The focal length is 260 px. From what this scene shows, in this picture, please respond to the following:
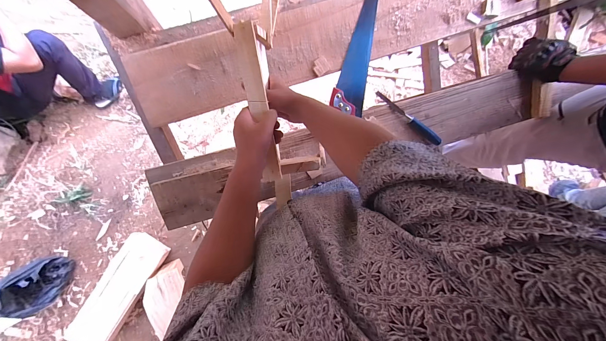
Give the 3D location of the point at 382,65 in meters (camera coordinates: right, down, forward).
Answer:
(0.514, -0.684, 1.661)

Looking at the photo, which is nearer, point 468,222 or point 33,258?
point 468,222

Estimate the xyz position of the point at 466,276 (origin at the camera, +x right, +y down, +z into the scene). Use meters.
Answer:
(0.104, 0.068, 0.164)

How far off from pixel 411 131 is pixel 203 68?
22.80 inches

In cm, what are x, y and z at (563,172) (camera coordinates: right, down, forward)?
(183.8, 1.6, 180.5)

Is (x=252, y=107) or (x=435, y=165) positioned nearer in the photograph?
(x=435, y=165)

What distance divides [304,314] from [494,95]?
87.4 centimetres

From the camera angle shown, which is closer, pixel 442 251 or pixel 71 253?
pixel 442 251

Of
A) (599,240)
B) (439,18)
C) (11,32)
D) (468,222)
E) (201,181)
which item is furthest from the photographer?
(11,32)

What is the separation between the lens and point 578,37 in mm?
1861

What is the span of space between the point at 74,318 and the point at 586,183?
10.713 ft

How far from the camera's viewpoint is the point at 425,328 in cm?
16.7

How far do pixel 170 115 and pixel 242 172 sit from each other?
320 millimetres

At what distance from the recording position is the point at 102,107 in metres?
1.567

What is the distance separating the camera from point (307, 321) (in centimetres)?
22.1

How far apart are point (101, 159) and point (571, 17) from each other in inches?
125.13

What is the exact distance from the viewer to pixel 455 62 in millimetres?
1707

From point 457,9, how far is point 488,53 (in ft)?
4.201

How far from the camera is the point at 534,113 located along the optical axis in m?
0.801

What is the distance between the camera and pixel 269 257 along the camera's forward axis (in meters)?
0.349

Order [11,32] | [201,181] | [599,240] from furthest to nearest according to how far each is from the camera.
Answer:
[11,32]
[201,181]
[599,240]

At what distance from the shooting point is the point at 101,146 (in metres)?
1.475

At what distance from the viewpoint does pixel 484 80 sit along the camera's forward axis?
75.8 cm
